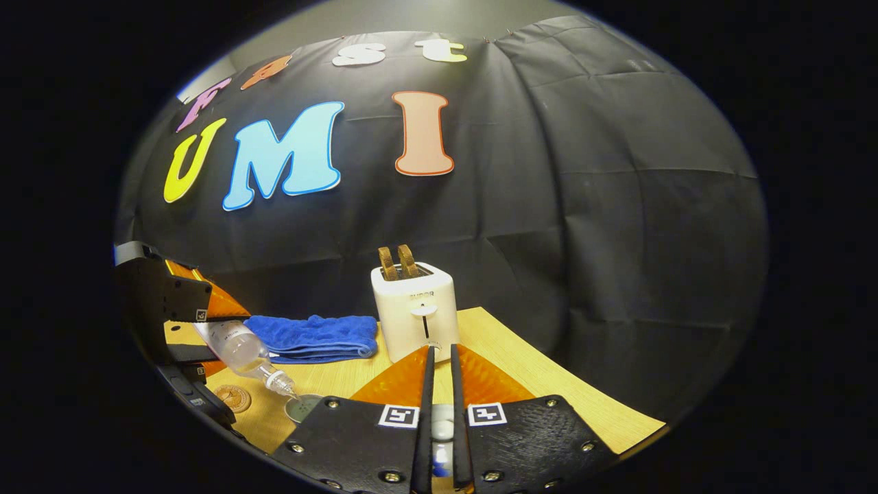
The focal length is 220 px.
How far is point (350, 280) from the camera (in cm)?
49.2
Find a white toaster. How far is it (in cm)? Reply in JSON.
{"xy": [416, 302], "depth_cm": 30.0}
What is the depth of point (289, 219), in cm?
42.3
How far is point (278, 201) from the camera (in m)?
0.406
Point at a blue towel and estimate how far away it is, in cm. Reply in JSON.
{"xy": [318, 340], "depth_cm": 35.1}
